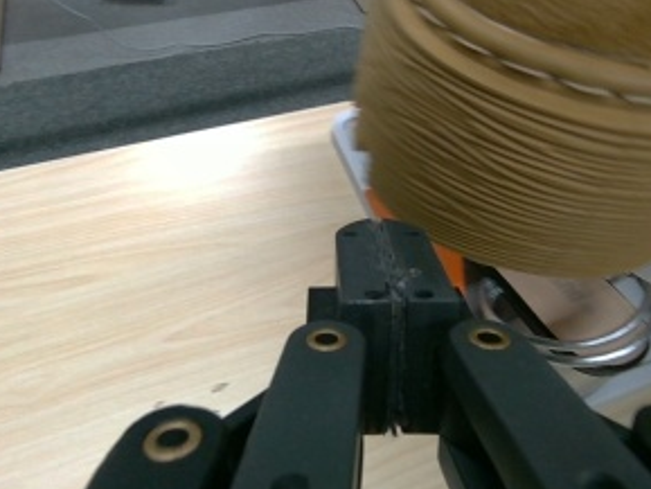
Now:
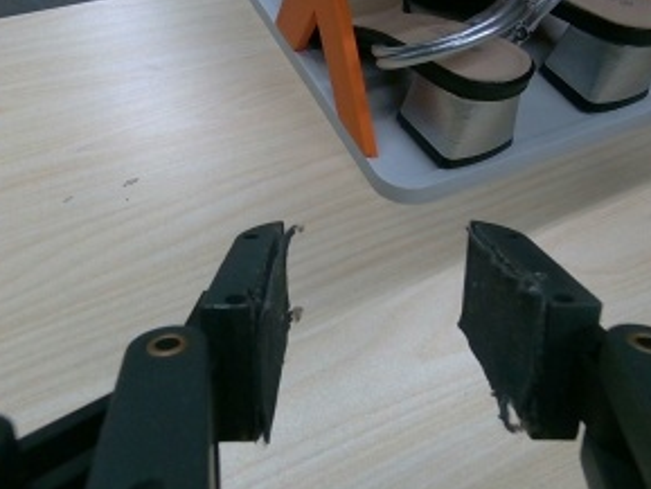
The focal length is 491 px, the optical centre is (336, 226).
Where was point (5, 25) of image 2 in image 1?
[94, 164]
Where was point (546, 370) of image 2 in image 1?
on the gripper
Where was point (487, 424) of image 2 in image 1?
out of view
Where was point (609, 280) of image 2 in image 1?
out of view
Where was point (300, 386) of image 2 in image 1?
out of view
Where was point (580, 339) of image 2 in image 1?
on the gripper
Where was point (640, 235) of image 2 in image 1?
out of view
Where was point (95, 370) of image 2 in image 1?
out of view
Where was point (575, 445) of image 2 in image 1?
out of view
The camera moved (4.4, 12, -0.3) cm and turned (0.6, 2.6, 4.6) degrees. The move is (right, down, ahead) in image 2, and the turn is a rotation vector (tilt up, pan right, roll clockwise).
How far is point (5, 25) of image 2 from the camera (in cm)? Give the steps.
Same point in image 1: (94, 164)
Lens distortion: small
With the camera's turn undone = (94, 164) rotated by (-0.6, -2.6, -4.6) degrees = (62, 189)
Parallax in y = 189 − 25 = 164 px
Pixels from centre = 189 − 226 = -37 px
Depth = (focal length × move down − pixels from centre × move ahead) ÷ parallax = (491 × 12 − (-37) × (-0.3)) ÷ 164 = (5892 − 11.1) ÷ 164 = 5880.9 ÷ 164 = 35.9 cm
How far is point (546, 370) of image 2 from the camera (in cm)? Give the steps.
Same point in image 1: it moves with the camera, so can't triangulate
Estimated depth ≈ 7.4 cm
